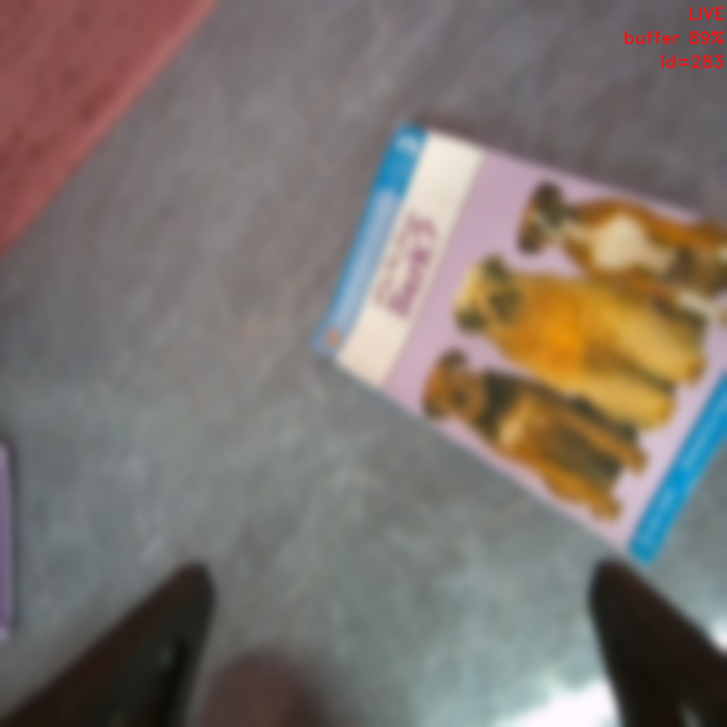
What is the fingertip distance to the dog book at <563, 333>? About 168 mm.
